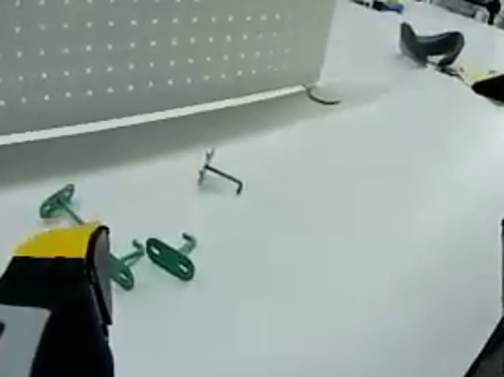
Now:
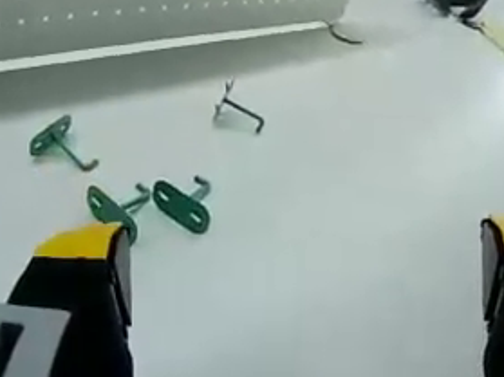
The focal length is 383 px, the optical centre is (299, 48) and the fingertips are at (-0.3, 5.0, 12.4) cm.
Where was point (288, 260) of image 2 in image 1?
[265, 303]
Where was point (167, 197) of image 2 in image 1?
[158, 251]
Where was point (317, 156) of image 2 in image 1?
[293, 212]
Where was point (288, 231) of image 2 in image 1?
[265, 279]
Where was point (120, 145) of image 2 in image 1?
[116, 208]
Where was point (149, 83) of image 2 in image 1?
[138, 155]
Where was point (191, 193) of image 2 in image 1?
[178, 248]
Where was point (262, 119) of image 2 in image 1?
[241, 183]
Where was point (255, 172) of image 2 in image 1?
[239, 229]
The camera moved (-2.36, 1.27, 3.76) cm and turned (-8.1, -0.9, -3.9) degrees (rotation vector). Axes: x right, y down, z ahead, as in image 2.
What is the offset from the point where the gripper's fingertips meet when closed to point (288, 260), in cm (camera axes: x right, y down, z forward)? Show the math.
In image 1: (265, 303)
Lens distortion: too large to triangulate
Depth by eye ≈ 21.6 cm
Right of the camera ≈ -0.7 cm
Down from the camera ≈ 13.4 cm
Offset = (right, down, depth) − fingertips = (-0.7, 13.4, 21.6) − (-0.3, 5.0, 12.4) = (-0.4, 8.4, 9.2) cm
Between the fingers? no
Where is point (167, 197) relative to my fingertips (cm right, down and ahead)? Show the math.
In image 1: (158, 251)
Lens distortion: too large to triangulate
Depth by eye ≈ 22.4 cm
Right of the camera ≈ -8.6 cm
Down from the camera ≈ 9.6 cm
Offset = (right, down, depth) − fingertips = (-8.6, 9.6, 22.4) − (-0.3, 5.0, 12.4) = (-8.3, 4.6, 10.0) cm
Between the fingers? no
